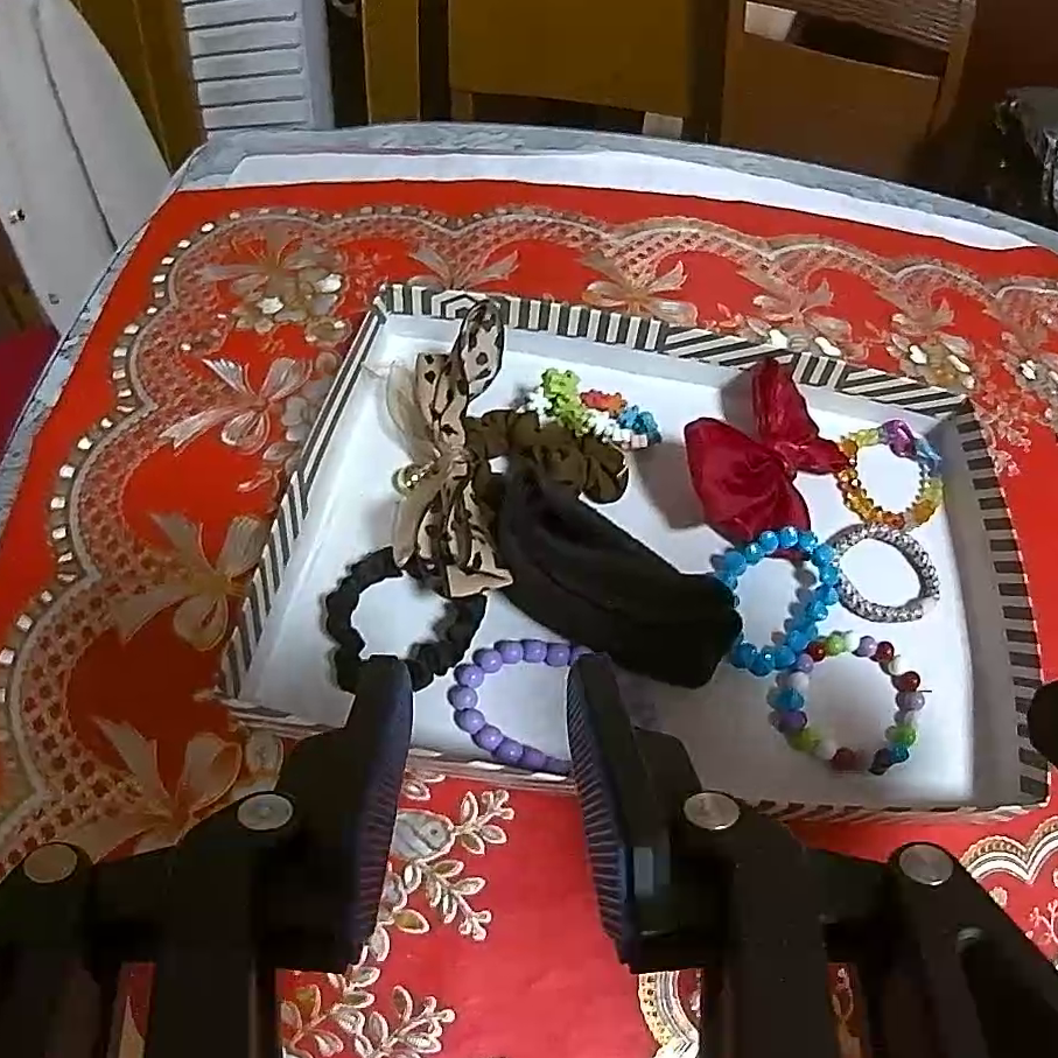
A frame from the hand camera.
Input: In the real world, how wide is the black scrunchie at pixel column 584, row 580?
[A] 0.5 inches [B] 1.8 inches [C] 1.0 inches [D] 3.4 inches
Output: [B] 1.8 inches
Input: What's the real length of the black scrunchie at pixel column 584, row 580, longest dimension?
[A] 3.9 inches [B] 1.9 inches
Output: [A] 3.9 inches
Input: How much distance lies between the red bow at pixel column 740, row 474 and the black scrunchie at pixel column 584, row 580, point to point?
[A] 3.8 inches [B] 1.8 inches
Output: [A] 3.8 inches
